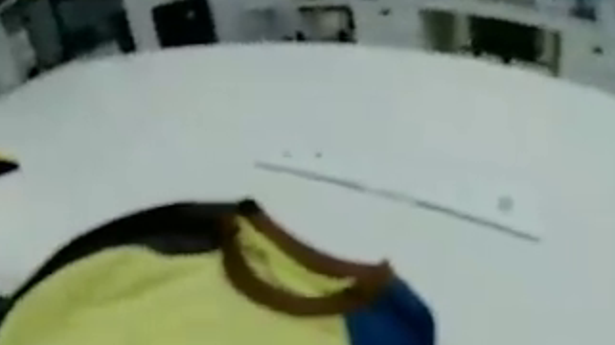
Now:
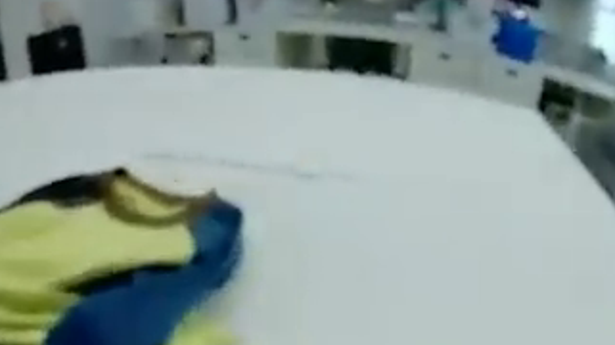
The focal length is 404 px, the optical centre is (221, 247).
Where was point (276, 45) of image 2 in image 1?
[419, 23]
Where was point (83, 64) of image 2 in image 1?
[213, 37]
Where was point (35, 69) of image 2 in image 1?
[163, 42]
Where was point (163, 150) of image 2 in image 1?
[311, 167]
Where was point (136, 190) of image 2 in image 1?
[270, 240]
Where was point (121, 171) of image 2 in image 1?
[249, 205]
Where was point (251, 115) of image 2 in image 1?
[423, 121]
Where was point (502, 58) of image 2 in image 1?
out of view
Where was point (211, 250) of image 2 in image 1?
out of view
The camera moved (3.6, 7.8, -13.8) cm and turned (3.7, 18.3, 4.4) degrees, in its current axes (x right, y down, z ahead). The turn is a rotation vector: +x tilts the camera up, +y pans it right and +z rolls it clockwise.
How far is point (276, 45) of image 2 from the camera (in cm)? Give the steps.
In image 1: (419, 23)
Lens distortion: too large to triangulate
Estimated depth: about 214.4 cm
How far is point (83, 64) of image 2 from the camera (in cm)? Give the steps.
In image 1: (213, 37)
Lens distortion: too large to triangulate
Estimated depth: about 247.7 cm
